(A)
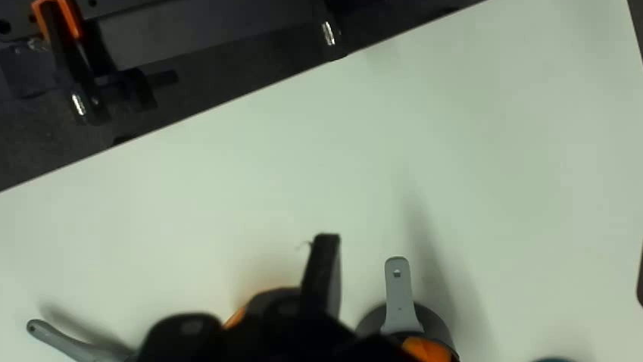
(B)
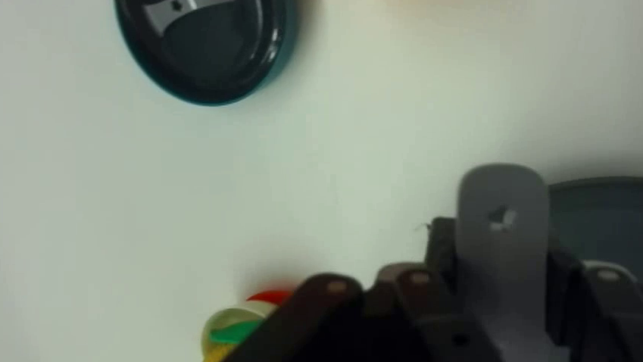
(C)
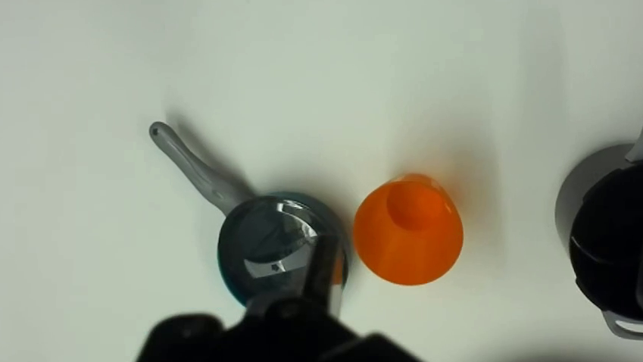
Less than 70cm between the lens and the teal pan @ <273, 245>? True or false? true
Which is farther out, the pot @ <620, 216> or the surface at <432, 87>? the surface at <432, 87>
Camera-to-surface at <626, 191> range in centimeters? 35.3cm
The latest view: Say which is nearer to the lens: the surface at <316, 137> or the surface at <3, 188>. the surface at <316, 137>
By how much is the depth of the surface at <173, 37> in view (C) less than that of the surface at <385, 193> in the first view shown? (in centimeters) 7.7cm
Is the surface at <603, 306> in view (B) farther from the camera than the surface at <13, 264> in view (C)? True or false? false
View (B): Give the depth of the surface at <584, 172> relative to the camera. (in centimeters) 30.3cm
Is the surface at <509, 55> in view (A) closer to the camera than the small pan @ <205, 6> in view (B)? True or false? false
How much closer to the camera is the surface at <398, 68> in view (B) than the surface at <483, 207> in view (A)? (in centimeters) 22.7cm
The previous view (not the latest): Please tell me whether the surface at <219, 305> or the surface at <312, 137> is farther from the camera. the surface at <219, 305>
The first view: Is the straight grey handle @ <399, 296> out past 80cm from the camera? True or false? false
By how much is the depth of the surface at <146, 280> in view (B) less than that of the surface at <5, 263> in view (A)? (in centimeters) 15.1cm
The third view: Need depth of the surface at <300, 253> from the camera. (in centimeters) 45.7cm
